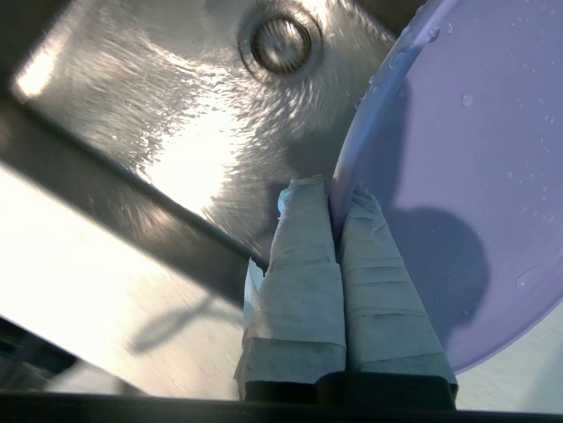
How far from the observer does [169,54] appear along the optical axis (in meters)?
0.535

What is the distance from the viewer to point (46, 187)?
0.307 meters

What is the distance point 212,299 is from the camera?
0.326 meters

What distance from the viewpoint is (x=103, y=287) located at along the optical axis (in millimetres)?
314

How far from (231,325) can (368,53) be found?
45.4 cm

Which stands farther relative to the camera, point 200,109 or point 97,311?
point 200,109

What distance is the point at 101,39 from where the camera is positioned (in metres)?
0.518

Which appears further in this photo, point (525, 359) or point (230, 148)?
point (230, 148)

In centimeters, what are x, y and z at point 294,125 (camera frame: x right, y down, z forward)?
(2.0, -12.8, 56.6)

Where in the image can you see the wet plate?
[502,147]

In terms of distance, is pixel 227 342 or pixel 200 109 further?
pixel 200 109

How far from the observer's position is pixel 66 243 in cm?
30.8

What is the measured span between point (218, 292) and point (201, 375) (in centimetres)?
7.2

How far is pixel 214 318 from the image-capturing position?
0.327m

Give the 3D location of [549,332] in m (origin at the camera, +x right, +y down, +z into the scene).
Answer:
(0.266, 0.120, 0.363)

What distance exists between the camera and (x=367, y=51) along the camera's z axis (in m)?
0.575

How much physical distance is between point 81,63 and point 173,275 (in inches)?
14.40

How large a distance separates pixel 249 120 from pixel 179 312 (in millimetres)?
321
